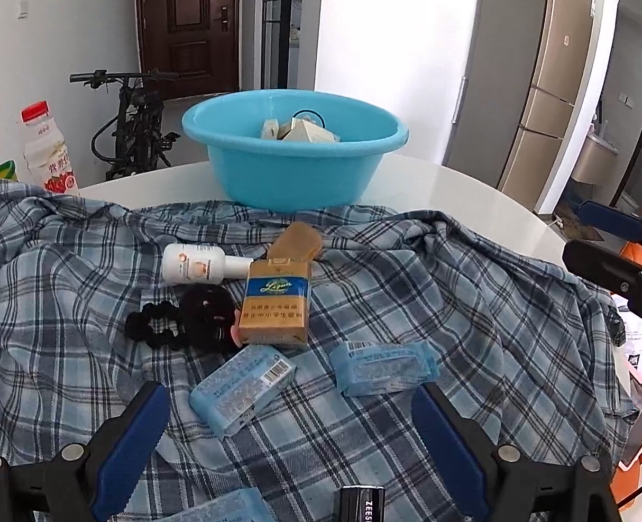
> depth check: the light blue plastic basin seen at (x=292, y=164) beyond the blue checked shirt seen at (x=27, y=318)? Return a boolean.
true
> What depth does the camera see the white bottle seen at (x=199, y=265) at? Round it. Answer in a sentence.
The white bottle seen at (x=199, y=265) has a depth from the camera of 0.29 m.
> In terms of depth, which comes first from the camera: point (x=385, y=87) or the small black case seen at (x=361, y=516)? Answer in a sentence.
Of point (x=385, y=87) and the small black case seen at (x=361, y=516), the lower depth value goes to the small black case seen at (x=361, y=516).
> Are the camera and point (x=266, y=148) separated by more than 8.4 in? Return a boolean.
true
